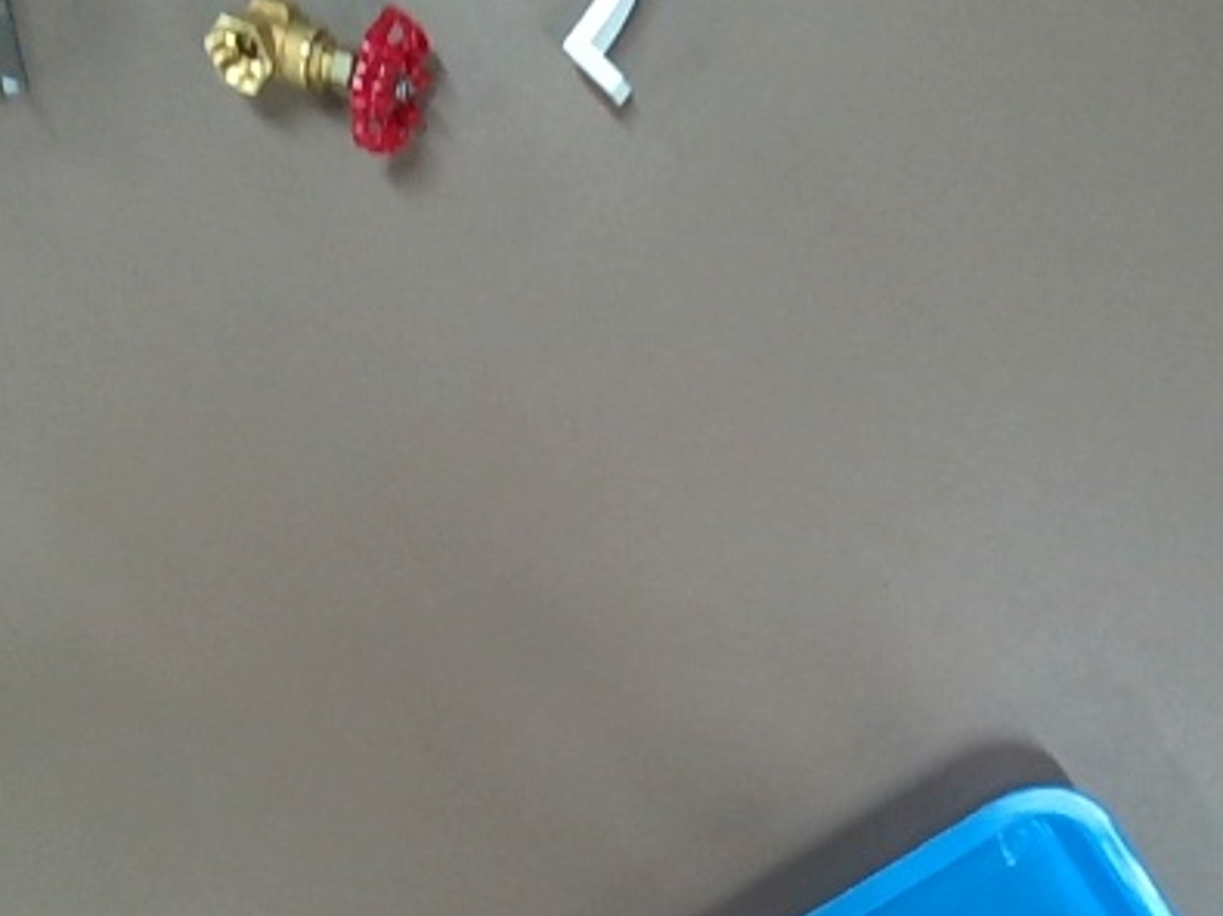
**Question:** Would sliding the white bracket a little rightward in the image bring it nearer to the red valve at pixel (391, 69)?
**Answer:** No

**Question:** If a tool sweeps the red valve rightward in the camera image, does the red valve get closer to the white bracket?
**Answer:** Yes

